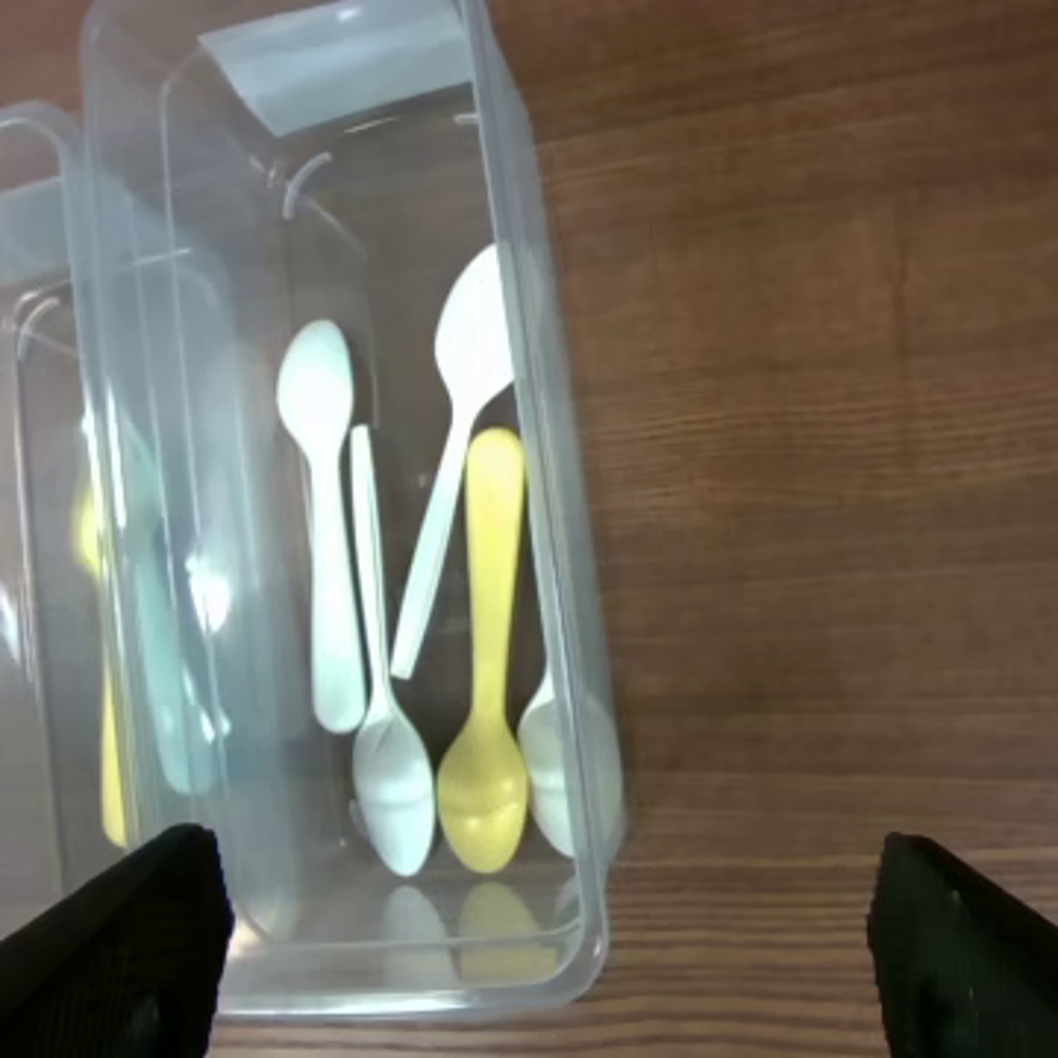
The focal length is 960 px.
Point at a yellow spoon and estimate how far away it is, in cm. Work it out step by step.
Position in the image: (480, 774)
Endpoints: (483, 433), (483, 871)
Span in pixels = 871 − 433 = 438 px
Real span ≈ 15.8 cm
Distance = focal length × real span ÷ span in pixels = 960 × 15.8 ÷ 438 = 34.6 cm
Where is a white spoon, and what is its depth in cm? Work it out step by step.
Position in the image: (315, 368)
Endpoints: (311, 324), (330, 730)
Span in pixels = √((330 − 311)² + (730 − 324)²) = 406 px
Real span ≈ 15.8 cm
Distance = focal length × real span ÷ span in pixels = 960 × 15.8 ÷ 406 = 37.4 cm
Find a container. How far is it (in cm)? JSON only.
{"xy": [292, 174], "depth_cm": 39.1}
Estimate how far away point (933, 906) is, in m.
0.08
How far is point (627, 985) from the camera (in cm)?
33.7
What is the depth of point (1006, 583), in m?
0.32
